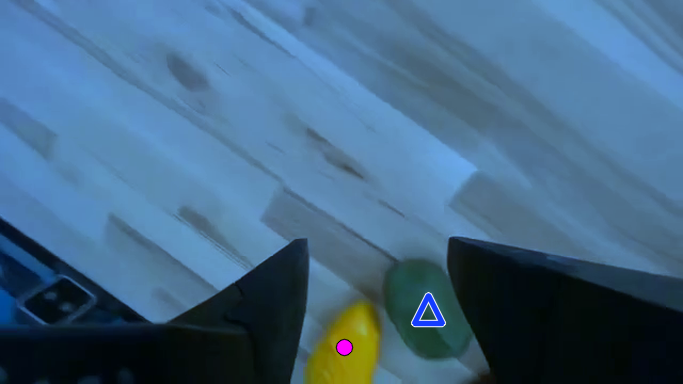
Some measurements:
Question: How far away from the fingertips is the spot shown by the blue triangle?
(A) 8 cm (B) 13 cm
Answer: (B) 13 cm

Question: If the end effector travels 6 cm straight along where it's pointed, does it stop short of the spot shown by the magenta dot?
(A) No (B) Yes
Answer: (B) Yes

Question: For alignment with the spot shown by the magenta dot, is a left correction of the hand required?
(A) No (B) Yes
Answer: (B) Yes

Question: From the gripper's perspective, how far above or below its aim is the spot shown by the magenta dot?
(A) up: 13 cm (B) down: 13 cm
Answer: (B) down: 13 cm

